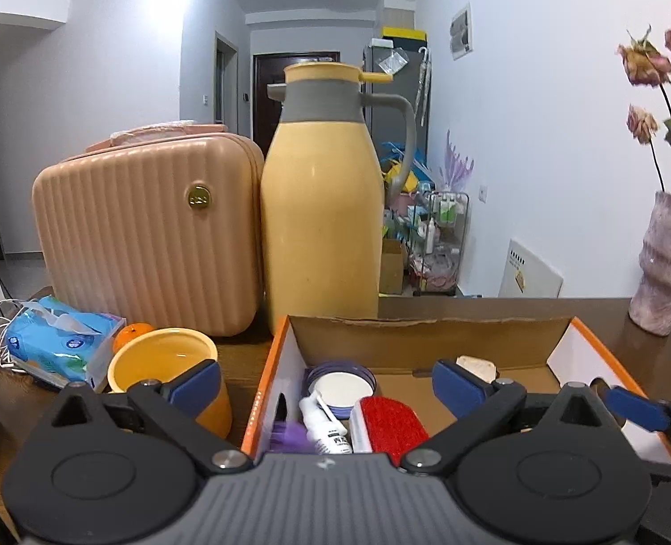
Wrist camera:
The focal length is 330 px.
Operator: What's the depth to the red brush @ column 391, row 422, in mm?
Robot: Approx. 224 mm
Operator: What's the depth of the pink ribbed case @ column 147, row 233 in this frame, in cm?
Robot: Approx. 31.3 cm
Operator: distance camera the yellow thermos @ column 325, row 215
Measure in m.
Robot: Approx. 0.324 m
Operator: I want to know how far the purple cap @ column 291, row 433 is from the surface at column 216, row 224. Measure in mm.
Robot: Approx. 210 mm
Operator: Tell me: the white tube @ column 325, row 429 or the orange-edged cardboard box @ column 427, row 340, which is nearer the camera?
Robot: The white tube
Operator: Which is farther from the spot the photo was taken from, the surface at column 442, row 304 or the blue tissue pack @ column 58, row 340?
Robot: The surface at column 442, row 304
